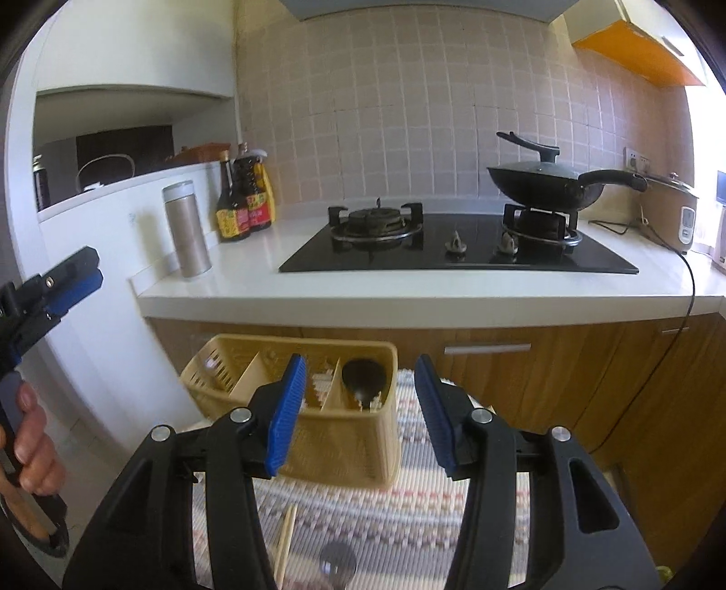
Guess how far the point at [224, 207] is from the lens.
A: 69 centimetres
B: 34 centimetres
A
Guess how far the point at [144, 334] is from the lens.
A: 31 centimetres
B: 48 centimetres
B
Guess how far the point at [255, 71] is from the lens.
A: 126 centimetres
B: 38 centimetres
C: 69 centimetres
C
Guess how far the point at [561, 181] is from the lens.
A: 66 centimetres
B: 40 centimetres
B
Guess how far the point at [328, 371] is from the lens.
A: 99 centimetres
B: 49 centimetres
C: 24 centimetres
C
